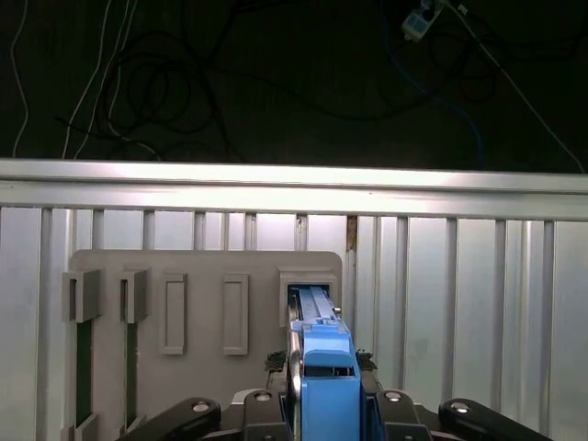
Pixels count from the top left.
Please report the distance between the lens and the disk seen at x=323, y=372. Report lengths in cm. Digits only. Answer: 12.5
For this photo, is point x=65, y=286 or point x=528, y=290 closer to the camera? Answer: point x=65, y=286
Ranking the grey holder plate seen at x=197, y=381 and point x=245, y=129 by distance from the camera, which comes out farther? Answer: point x=245, y=129
